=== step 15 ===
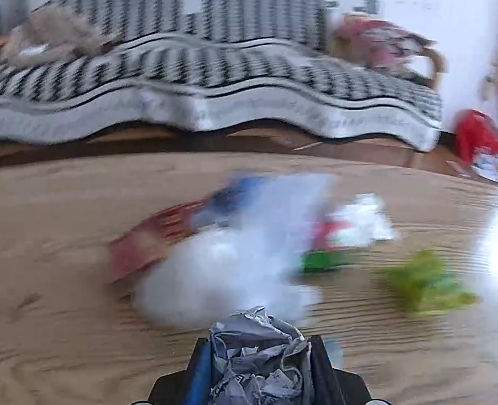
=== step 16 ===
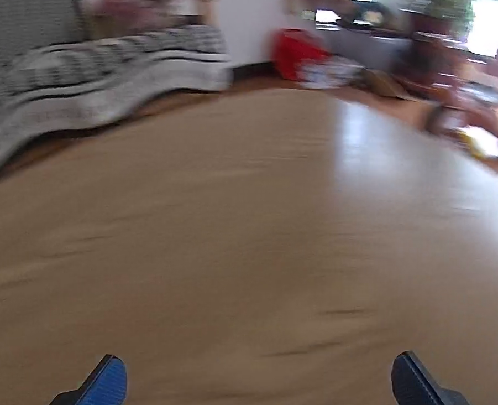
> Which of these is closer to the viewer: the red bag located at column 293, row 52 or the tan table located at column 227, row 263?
the tan table
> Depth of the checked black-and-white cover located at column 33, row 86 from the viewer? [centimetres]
approximately 73.2 cm
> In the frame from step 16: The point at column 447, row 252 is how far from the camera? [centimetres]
approximately 25.2 cm
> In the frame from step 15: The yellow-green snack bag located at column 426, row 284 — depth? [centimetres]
approximately 28.7 cm
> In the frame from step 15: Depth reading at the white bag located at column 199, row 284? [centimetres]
approximately 23.0 cm
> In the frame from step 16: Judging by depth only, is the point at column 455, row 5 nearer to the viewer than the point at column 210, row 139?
no
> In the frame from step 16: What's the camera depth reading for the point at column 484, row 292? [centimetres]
approximately 21.5 cm
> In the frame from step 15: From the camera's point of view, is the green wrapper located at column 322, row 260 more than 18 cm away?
yes
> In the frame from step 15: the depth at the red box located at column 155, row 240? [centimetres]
approximately 27.9 cm
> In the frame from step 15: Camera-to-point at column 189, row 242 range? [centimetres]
approximately 23.5 cm
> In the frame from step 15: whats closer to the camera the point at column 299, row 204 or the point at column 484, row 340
the point at column 299, row 204
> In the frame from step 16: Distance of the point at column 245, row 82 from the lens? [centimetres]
approximately 204.0 cm
